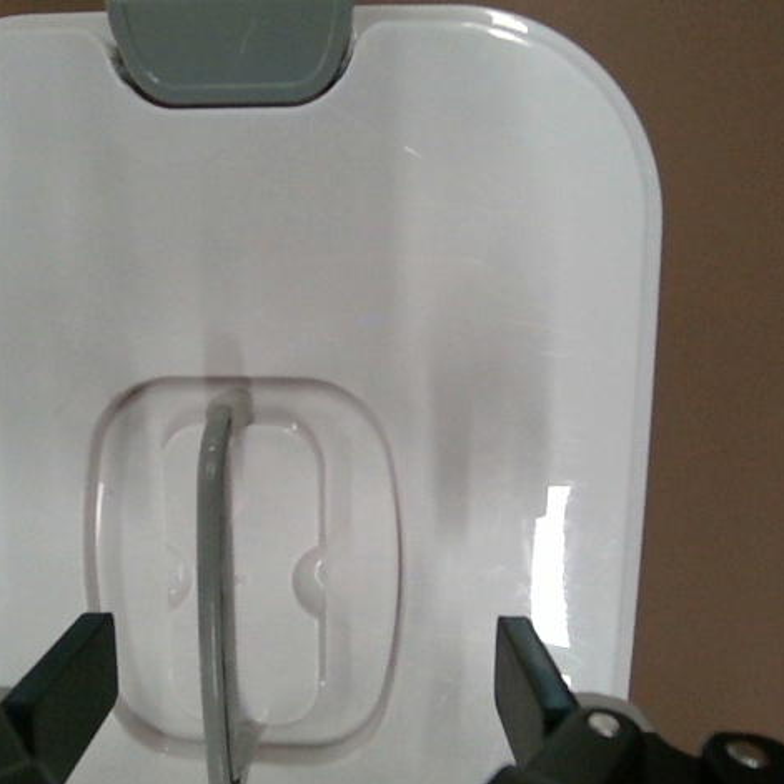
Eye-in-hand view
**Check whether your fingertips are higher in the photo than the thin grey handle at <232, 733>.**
yes

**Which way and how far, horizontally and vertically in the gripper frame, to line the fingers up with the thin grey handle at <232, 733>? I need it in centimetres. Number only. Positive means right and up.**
[-2.5, -4.2]

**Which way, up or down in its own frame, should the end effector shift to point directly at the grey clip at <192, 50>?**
up

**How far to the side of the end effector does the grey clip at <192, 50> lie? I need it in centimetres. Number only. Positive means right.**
-3.0

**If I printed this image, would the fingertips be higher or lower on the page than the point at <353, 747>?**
higher

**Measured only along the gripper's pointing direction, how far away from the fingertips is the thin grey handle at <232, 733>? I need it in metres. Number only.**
0.031

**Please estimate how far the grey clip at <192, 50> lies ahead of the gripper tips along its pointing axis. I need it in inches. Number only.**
0.6

